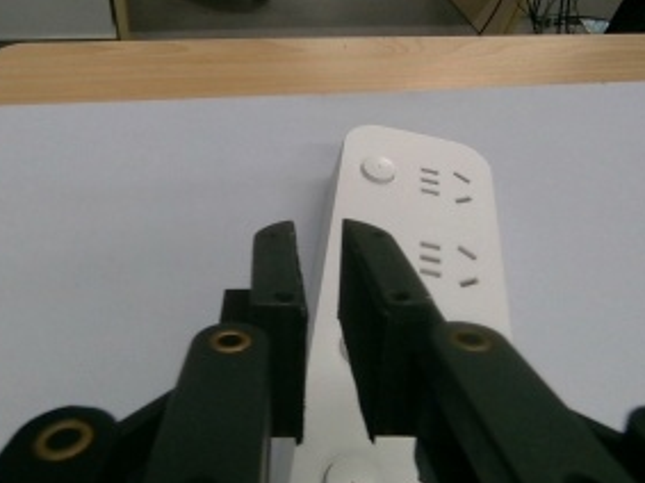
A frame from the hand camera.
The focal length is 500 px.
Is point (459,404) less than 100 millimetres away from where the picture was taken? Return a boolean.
True
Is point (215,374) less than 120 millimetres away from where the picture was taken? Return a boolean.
True
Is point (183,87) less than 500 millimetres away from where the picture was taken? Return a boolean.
True
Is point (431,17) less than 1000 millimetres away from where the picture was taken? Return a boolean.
False
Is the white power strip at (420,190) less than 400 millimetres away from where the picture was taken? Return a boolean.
True
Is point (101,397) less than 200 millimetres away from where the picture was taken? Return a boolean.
True
